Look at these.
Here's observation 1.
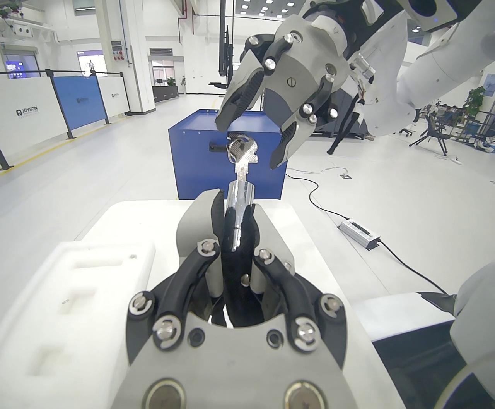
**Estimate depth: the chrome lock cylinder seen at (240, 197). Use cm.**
Approximately 12.7 cm.

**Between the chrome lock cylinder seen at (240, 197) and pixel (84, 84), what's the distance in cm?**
Approximately 556.7 cm.

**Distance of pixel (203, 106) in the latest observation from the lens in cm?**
Approximately 567.6 cm.

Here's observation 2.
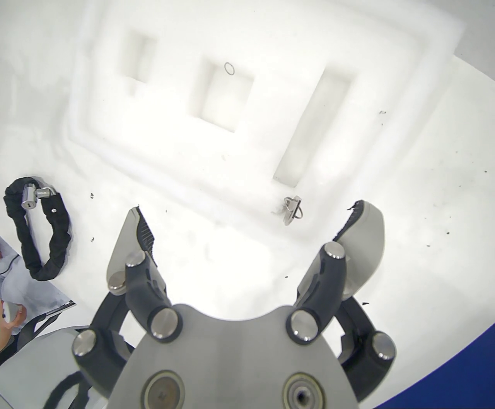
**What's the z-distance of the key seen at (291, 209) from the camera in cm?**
Approximately 16.3 cm.

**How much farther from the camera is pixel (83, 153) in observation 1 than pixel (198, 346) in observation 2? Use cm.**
272.1 cm.

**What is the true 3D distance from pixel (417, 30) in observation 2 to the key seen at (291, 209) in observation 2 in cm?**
Approximately 15.0 cm.

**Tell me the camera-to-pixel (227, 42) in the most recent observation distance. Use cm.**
Approximately 14.4 cm.

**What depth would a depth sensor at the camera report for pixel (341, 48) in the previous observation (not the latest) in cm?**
Approximately 15.7 cm.

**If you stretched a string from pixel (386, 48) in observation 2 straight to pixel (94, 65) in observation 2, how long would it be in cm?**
Approximately 26.0 cm.

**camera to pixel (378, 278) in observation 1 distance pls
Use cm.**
Approximately 110.6 cm.

